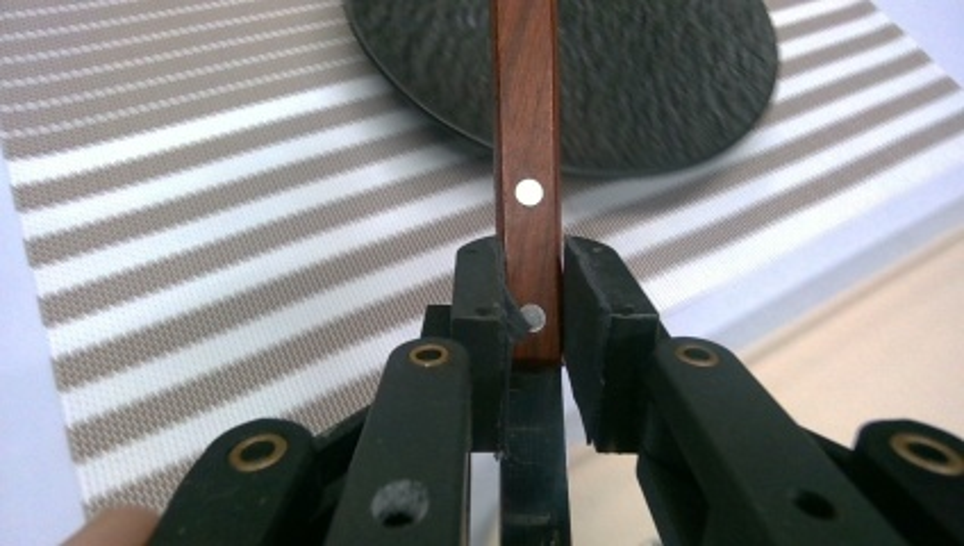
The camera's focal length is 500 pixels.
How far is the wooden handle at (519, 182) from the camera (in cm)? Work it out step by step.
Real size ≈ 1.2 cm
Opposite edges: (495, 183), (557, 182)
Apparent size = sqrt((557 - 495)^2 + (183 - 182)^2) = 62 px
Distance = focal length * real size / apparent size = 500 * 1.2 / 62 = 9.7 cm
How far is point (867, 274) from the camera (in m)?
0.21
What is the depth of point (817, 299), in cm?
20.6
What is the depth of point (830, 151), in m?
0.25
